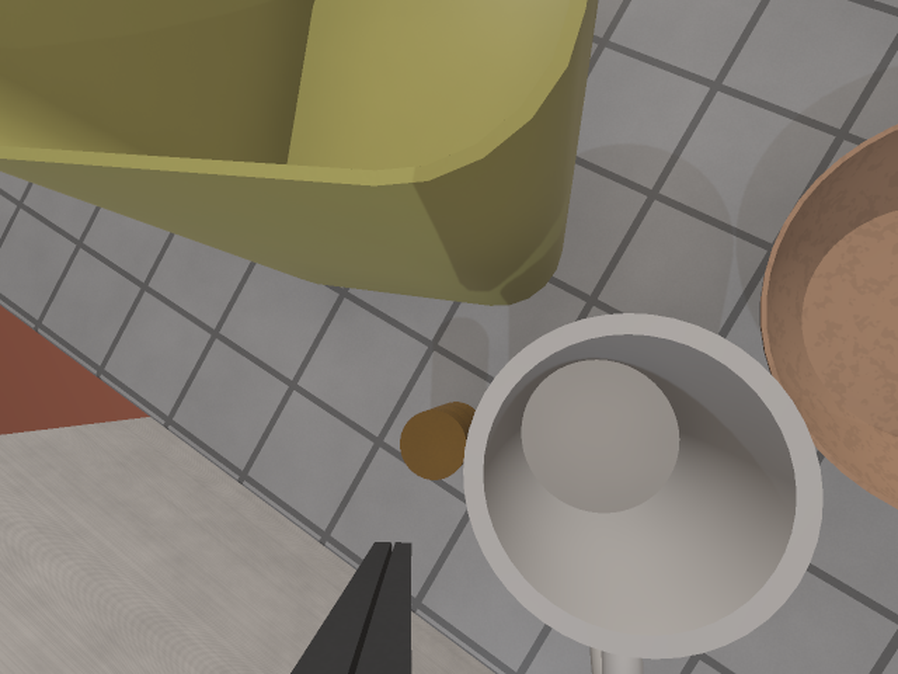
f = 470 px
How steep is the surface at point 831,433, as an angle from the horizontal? ~47 degrees
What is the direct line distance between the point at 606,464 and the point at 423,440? ~72 mm
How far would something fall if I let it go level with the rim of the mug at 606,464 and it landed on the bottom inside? ~75 mm
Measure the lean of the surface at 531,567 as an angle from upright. ~1 degree
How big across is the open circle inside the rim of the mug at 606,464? ~67 mm
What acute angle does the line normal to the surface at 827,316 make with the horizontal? ~90 degrees
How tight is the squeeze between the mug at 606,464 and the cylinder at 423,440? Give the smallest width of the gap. ~8 mm
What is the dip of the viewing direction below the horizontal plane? ~77 degrees
